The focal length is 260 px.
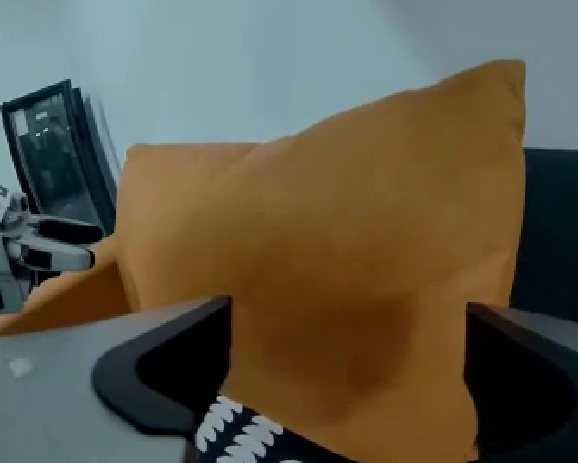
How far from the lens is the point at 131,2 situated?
0.556m

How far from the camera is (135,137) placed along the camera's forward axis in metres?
0.854

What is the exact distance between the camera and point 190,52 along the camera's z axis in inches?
18.69

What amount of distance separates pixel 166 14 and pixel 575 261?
2.740 ft

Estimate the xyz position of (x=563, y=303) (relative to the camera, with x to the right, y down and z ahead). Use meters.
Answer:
(0.242, 0.079, 0.158)

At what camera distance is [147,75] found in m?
0.634

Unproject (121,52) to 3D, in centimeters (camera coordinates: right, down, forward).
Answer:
(-58.9, -55.5, 70.4)

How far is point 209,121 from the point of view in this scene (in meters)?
0.532

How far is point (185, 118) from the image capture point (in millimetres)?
586

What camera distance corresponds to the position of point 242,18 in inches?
14.09

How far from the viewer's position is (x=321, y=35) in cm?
29.9

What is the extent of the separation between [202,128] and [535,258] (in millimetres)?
622

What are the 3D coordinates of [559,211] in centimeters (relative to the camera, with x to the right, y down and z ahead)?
(23.2, -0.8, 15.2)

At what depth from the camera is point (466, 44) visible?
19.6 centimetres

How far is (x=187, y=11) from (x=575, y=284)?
0.753m
